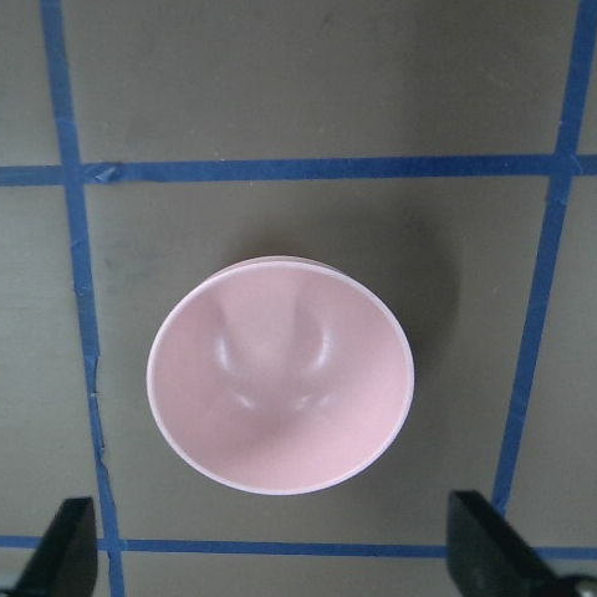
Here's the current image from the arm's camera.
[INFO] tool-frame planar gripper move to the bowl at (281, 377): Right by 1.6 centimeters / up by 0.2 centimeters.
[INFO] the bowl offset from the gripper tips along pointing direction: 14.4 centimeters.
